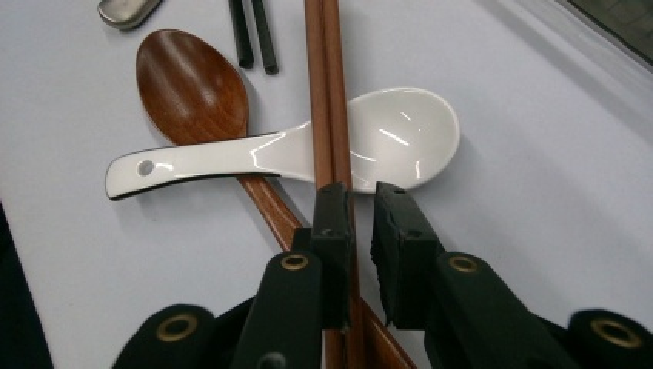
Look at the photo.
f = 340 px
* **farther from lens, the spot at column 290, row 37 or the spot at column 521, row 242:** the spot at column 290, row 37
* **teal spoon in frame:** no
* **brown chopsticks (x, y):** column 327, row 93
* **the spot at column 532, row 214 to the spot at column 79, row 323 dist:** 17.0 cm
